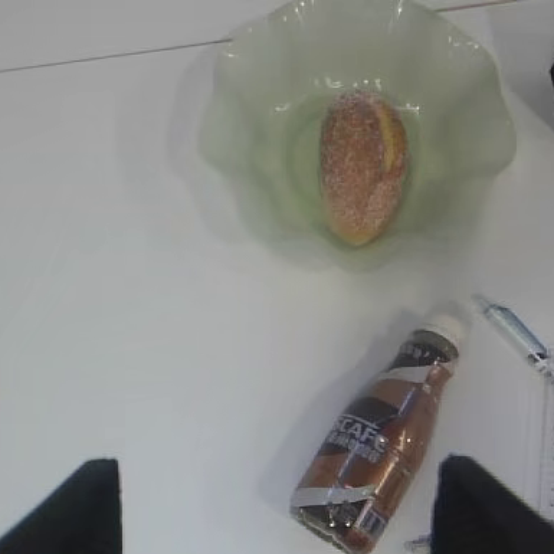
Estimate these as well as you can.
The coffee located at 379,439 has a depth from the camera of 42.8 centimeters.
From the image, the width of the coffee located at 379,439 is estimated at 5.7 centimeters.
